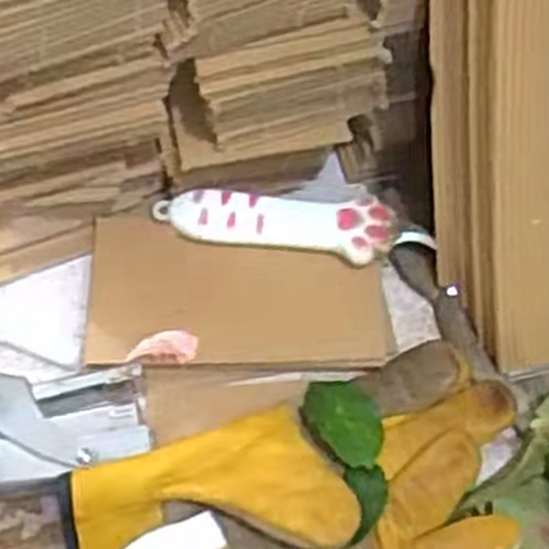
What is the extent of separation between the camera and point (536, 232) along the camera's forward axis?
0.430 meters

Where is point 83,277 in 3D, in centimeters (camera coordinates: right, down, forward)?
(-9.7, 0.1, 50.5)

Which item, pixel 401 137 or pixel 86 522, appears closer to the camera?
pixel 86 522

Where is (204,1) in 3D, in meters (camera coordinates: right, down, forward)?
(-0.028, -0.108, 0.384)

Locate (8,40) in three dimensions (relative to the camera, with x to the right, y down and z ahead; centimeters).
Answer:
(-10.1, -8.9, 37.2)

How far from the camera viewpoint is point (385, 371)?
460mm

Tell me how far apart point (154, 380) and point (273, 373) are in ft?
0.187

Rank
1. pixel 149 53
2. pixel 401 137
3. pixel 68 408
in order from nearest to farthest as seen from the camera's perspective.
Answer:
pixel 149 53
pixel 68 408
pixel 401 137

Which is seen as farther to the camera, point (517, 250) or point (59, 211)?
point (59, 211)

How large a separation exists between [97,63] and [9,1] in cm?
5.0

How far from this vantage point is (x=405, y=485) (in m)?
0.430

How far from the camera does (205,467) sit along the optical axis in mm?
422

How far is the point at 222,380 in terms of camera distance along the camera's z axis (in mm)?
473

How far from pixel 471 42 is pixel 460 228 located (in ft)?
0.316

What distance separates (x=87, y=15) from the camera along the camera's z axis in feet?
1.243

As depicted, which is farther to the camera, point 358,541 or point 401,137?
point 401,137

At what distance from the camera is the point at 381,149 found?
0.510 meters

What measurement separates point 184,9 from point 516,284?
7.58 inches

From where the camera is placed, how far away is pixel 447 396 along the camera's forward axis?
451mm

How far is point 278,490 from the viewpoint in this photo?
16.24 inches

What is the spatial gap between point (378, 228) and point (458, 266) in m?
0.043

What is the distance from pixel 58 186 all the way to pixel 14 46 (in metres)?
0.097

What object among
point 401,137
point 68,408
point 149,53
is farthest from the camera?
point 401,137
